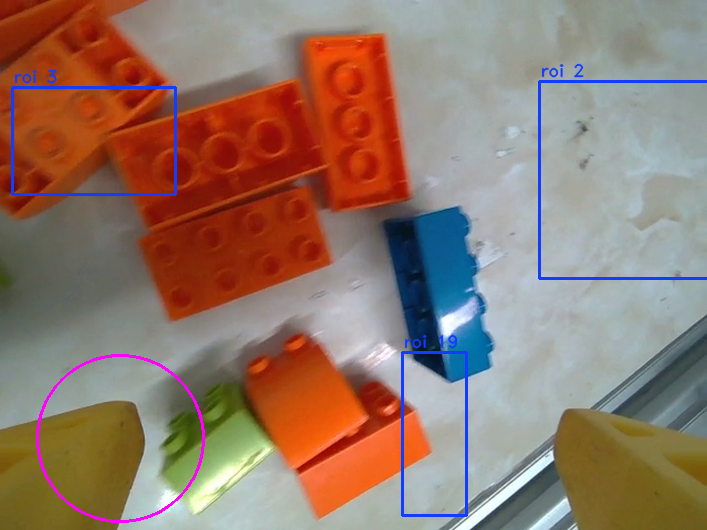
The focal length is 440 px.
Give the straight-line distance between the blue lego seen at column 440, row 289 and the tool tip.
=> 7.7 cm
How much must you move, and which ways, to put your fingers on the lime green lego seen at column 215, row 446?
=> 4.3 cm left, 3.9 cm down, 2.9 cm forward
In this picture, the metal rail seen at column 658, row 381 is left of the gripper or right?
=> Right
